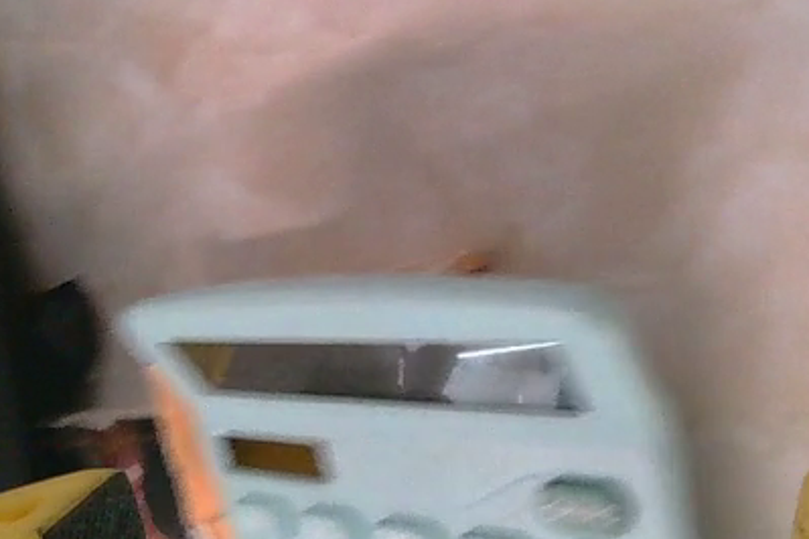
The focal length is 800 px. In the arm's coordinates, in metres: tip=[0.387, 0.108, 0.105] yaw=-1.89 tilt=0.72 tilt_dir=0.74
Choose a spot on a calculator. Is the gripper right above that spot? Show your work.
Calculator: at (432, 475)
Going straight down, the gripper lands at: (638, 398)
Offset right in the picture ≈ -0.044 m
Offset up in the picture ≈ -0.026 m
Picture right, in the arm's axes = (cos(yaw), sin(yaw)) = (cos(-1.89), sin(-1.89)) = (-0.314, -0.949)
Picture up, in the arm's axes = (-sin(yaw), cos(yaw)) = (0.949, -0.314)
Move = offset right × picture right + offset up × picture up = -0.044 × (-0.314, -0.949) + (-0.026) × (0.949, -0.314) = (-0.011, 0.050) m
Target = tip + move = (0.387, 0.108) + (-0.011, 0.050) = (0.376, 0.158) m
Length of the move = √((-0.011)² + 0.050²) = 0.051 m
Lined up (within 0.02 m)? 0.051 ≥ 0.02, so no
